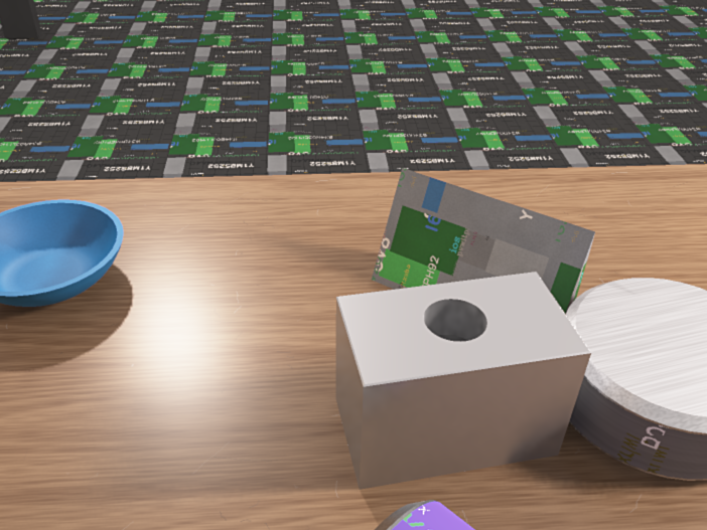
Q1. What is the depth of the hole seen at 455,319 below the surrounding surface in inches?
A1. 0.7

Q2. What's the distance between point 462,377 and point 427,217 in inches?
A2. 4.7

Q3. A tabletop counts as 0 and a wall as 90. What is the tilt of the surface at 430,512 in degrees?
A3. 30

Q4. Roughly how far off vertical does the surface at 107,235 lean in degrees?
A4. 34

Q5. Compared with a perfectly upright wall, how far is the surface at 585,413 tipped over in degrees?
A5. 0

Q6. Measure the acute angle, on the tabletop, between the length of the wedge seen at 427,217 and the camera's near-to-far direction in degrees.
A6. 58

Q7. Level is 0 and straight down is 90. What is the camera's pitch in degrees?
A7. 38

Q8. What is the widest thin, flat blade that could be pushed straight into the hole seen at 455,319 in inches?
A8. 0.9

